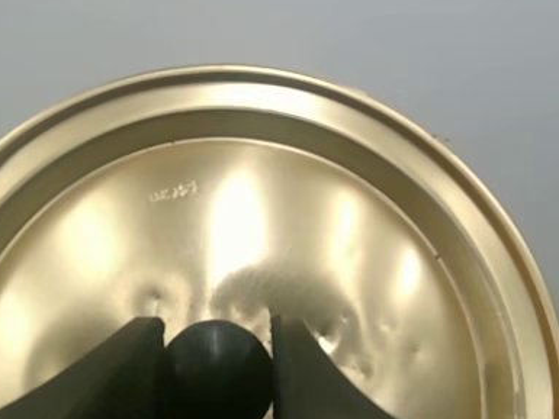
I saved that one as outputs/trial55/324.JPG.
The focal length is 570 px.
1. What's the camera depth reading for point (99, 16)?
About 342 mm.
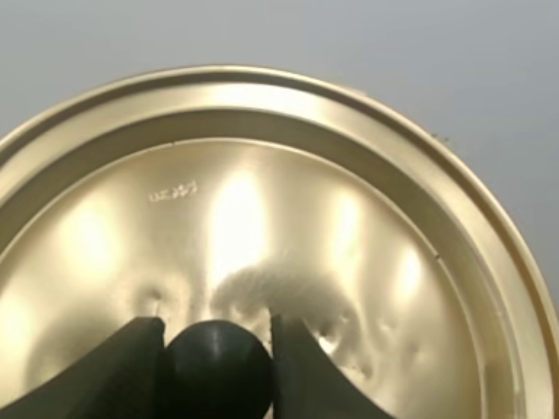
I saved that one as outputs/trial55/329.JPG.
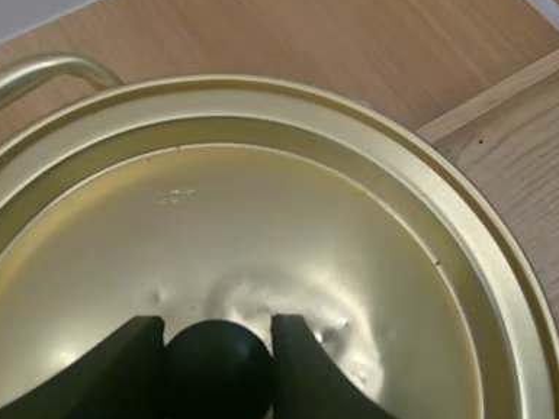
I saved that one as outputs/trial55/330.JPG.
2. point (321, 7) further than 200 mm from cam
Yep
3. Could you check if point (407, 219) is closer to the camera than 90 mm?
Nope
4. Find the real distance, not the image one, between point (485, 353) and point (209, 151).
approx 93 mm
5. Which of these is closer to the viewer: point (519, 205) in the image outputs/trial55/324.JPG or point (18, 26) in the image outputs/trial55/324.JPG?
Closer: point (18, 26) in the image outputs/trial55/324.JPG
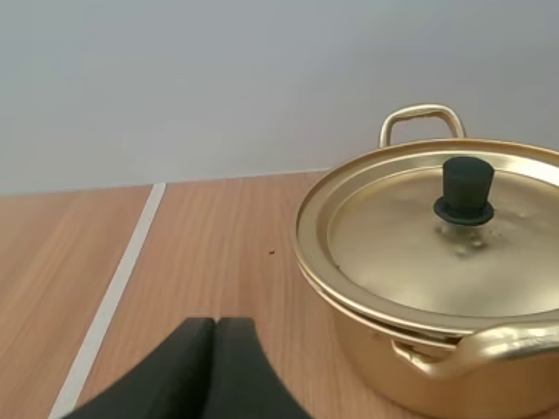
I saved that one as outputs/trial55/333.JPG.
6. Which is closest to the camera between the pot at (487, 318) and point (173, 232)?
The pot at (487, 318), by the look of it.
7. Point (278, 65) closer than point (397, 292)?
Nope
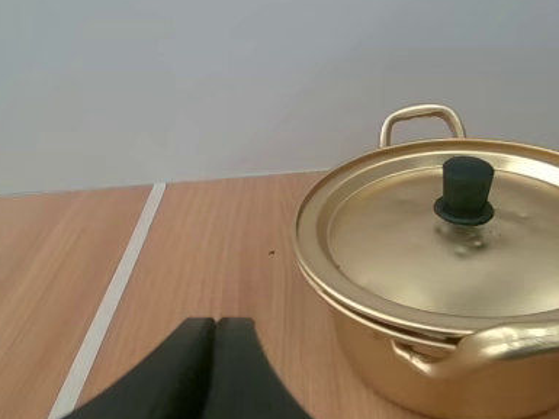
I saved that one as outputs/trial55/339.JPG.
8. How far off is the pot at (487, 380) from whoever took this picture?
Roughly 225 mm.
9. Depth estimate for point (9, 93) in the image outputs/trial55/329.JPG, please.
It's 339 mm away.
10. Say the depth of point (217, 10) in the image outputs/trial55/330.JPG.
That's 274 mm.
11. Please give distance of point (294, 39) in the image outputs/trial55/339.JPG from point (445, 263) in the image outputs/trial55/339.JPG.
Approximately 249 mm.
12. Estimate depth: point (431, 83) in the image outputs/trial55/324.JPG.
It's roughly 370 mm from the lens.
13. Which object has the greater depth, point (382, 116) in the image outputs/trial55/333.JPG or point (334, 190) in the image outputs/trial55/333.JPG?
Point (382, 116) in the image outputs/trial55/333.JPG, by depth.
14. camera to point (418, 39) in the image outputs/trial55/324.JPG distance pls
Looks like 365 mm.
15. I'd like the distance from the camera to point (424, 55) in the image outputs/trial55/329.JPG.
About 366 mm.
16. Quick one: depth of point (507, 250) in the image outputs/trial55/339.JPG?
Maybe 247 mm.
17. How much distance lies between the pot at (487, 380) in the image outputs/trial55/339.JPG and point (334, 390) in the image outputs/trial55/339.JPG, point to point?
roughly 86 mm
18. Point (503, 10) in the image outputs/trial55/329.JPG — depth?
369 mm or so.
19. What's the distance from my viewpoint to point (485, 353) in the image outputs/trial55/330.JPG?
Maybe 146 mm.
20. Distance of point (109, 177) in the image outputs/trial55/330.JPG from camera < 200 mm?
Yep
